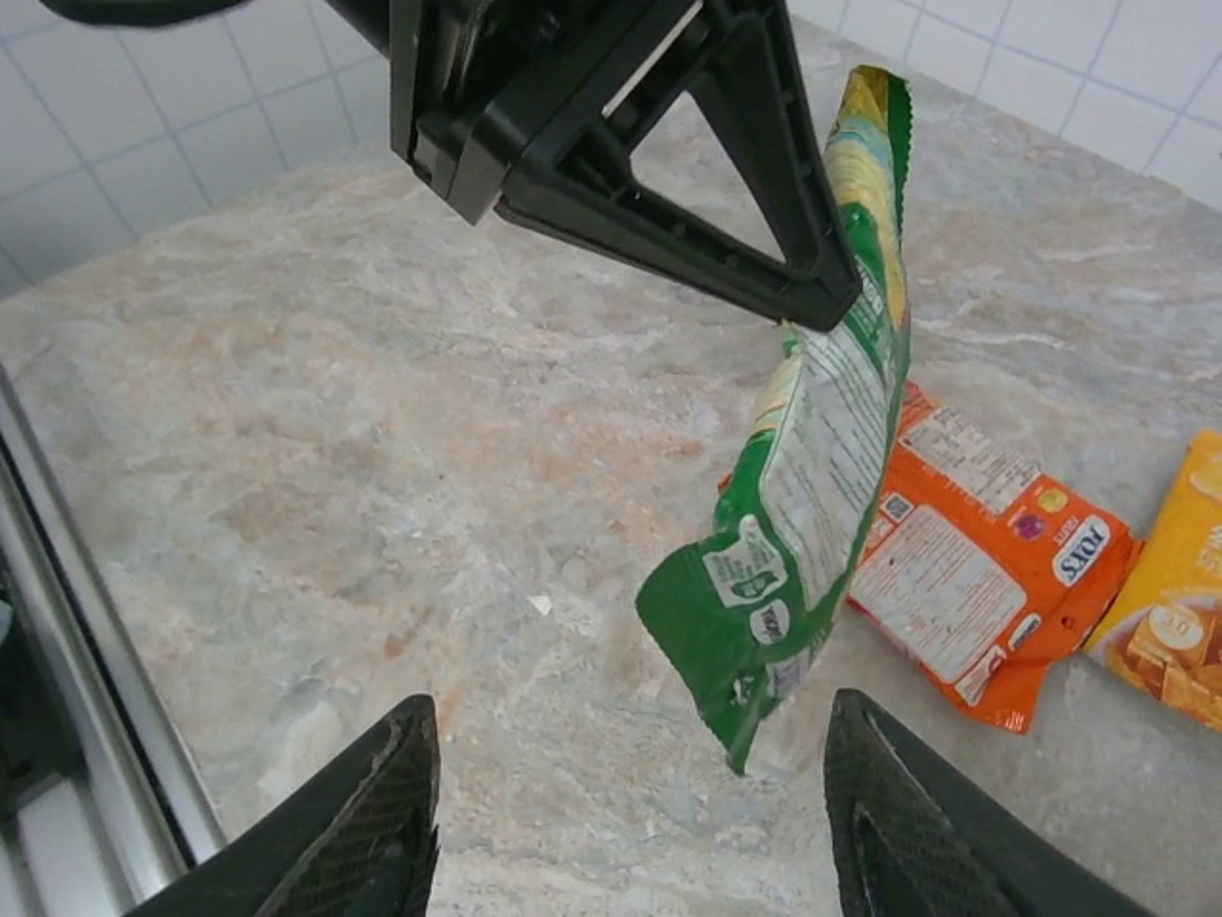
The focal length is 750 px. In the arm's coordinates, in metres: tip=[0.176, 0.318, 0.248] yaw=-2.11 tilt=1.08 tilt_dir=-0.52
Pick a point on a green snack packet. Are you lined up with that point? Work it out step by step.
Green snack packet: pixel (812, 478)
Where the gripper would land if lowered straight down: (656, 911)
Error right in the image ~ 0.037 m
Error up in the image ~ 0.062 m
Image right, in the arm's axes = (cos(yaw), sin(yaw)) = (cos(-2.11), sin(-2.11)) = (-0.513, -0.858)
Image up, in the arm's axes = (-sin(yaw), cos(yaw)) = (0.858, -0.513)
Move = error right * image right + error up * image up = 0.037 * (-0.513, -0.858) + 0.062 * (0.858, -0.513) = (0.034, -0.064) m
Target = tip + move = (0.176, 0.318) + (0.034, -0.064) = (0.210, 0.254) m
Distance to move = sqrt(0.034**2 + (-0.064)**2) = 0.072 m
Lined up (within 0.02 m)? 0.072 >= 0.02, so no
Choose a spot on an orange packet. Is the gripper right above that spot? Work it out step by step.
Orange packet: pixel (965, 564)
Where the gripper would land if lowered straight down: (656, 911)
Error right in the image ~ 0.145 m
Error up in the image ~ 0.134 m
Image right, in the arm's axes = (cos(yaw), sin(yaw)) = (cos(-2.11), sin(-2.11)) = (-0.513, -0.858)
Image up, in the arm's axes = (-sin(yaw), cos(yaw)) = (0.858, -0.513)
Move = error right * image right + error up * image up = 0.145 * (-0.513, -0.858) + 0.134 * (0.858, -0.513) = (0.041, -0.193) m
Target = tip + move = (0.176, 0.318) + (0.041, -0.193) = (0.217, 0.125) m
Distance to move = sqrt(0.041**2 + (-0.193)**2) = 0.197 m
Lined up (within 0.02 m)? 0.197 >= 0.02, so no
